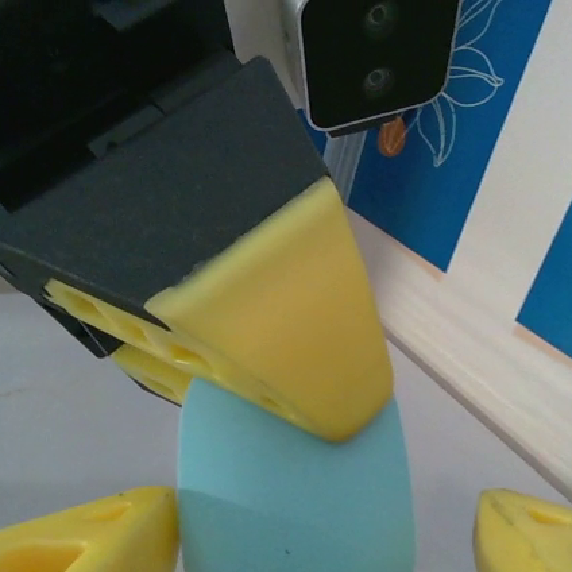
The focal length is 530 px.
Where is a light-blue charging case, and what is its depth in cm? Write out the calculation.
Position in the image: (297, 522)
Edges: (180, 513), (412, 513)
Size in the image = 412 - 180 = 232 px
Actual size: about 3.8 cm
Distance from the camera = focal length * actual size / size in the image = 530 * 3.8 / 232 = 8.7 cm
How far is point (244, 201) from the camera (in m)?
0.079
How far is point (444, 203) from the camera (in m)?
0.720
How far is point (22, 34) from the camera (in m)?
0.088
